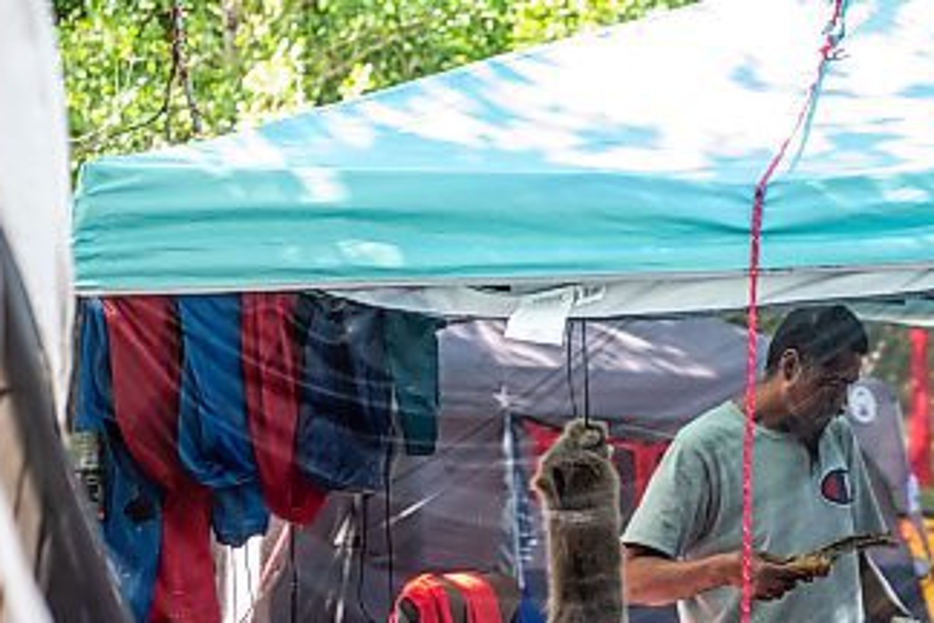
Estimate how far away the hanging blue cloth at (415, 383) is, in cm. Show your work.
Edge pixels: (412, 313), (412, 455)
Actual size ≈ 33.9 cm
Size in pixels = 455 - 313 = 142 px
Focal length ≈ 2180 px
Depth = focal length * actual size / size in pixels = 2180 * 33.9 / 142 = 520.4 cm
